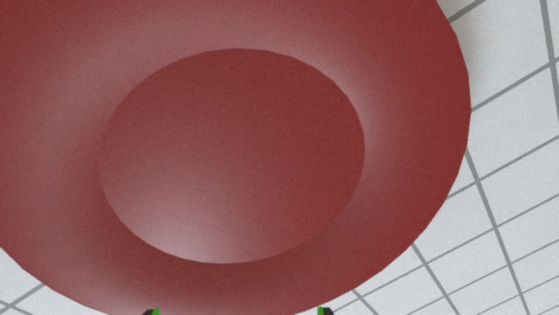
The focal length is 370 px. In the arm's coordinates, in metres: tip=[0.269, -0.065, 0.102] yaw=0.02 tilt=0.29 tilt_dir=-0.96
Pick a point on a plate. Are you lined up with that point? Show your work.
Plate: pixel (224, 147)
Where the gripper would land: (220, 123)
Error right in the image ≈ 0.000 m
Error up in the image ≈ -0.012 m
Image right, in the arm's axes = (cos(yaw), sin(yaw)) = (cos(0.02), sin(0.02)) = (1.000, 0.020)
Image up, in the arm's axes = (-sin(yaw), cos(yaw)) = (-0.020, 1.000)
Move = error right × image right + error up × image up = 0.000 × (1.000, 0.020) + (-0.012) × (-0.020, 1.000) = (0.000, -0.012) m
Goal = tip + move = (0.269, -0.065) + (0.000, -0.012) = (0.269, -0.077) m
Length of the move = √(0.000² + (-0.012)²) = 0.012 m
Lined up (within 0.02 m)? 0.012 < 0.02, so yes
